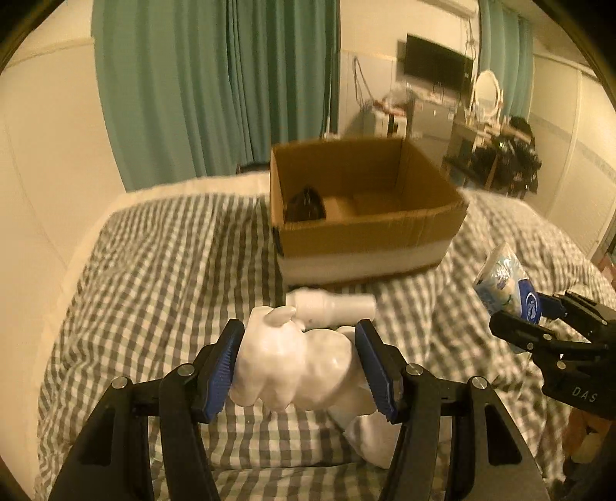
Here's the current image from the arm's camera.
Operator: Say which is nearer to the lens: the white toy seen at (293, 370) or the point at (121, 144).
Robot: white toy seen at (293, 370)
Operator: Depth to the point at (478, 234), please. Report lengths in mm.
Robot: 306
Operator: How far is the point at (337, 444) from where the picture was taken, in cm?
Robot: 16.6
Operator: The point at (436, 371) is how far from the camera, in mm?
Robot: 205
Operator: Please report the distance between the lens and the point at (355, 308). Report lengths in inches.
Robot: 9.7
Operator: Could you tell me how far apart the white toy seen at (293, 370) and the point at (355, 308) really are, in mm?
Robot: 170
